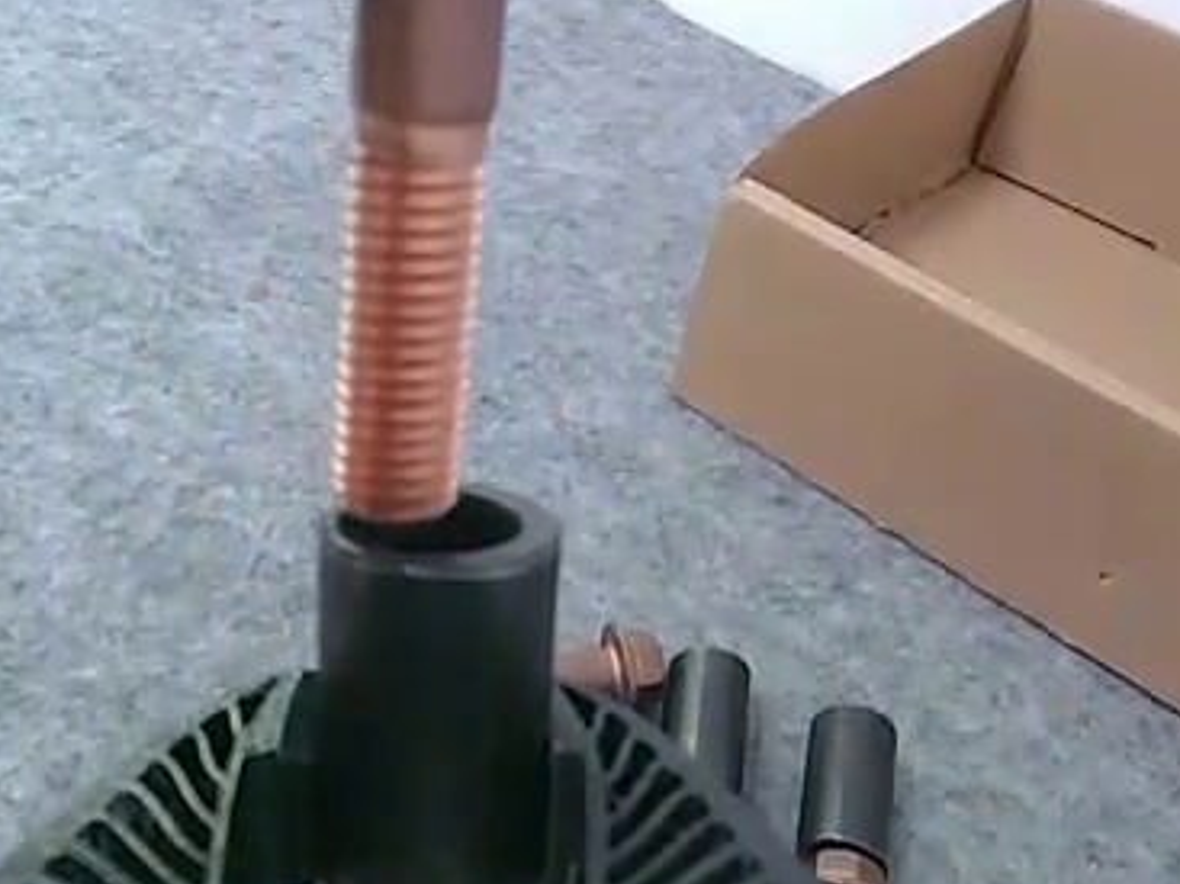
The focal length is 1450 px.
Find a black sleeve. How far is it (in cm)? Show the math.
Position in the image: (435, 747)
Endpoints: (312, 721), (549, 739)
Apparent size = √((549 - 312)² + (739 - 721)²) = 238 px
True size ≈ 2.0 cm
Depth = focal length · true size / apparent size = 1450 · 2.0 / 238 = 12.2 cm
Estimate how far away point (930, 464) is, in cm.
34.6
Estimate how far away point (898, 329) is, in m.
0.333
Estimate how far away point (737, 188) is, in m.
0.346
